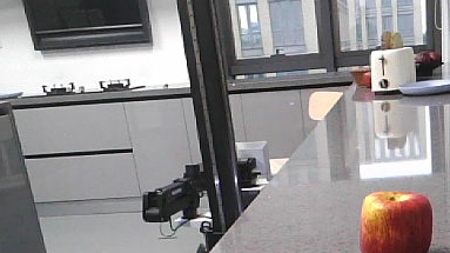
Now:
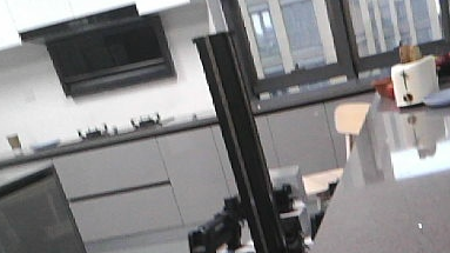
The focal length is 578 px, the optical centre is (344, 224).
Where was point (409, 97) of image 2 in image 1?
[385, 82]
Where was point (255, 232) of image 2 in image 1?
[213, 199]
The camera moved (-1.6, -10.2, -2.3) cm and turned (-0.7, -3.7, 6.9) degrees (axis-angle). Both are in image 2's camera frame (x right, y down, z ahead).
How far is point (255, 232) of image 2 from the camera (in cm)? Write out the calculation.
Same point in image 1: (213, 199)
Lens distortion: small
Corrected for the turn = (213, 199) rotated by (0.7, 3.7, -6.9) degrees = (249, 206)
Shift in y = 206 − 232 = -26 px
Pixels from centre = 206 − 224 = -18 px
Depth = (focal length × move down − pixels from centre × move ahead) / shift = (578 × (-10.2) − (-18) × (-2.3)) / (-26) = (-5895.6 − 41.4) / (-26) = -5937 / (-26) = 228.3 cm
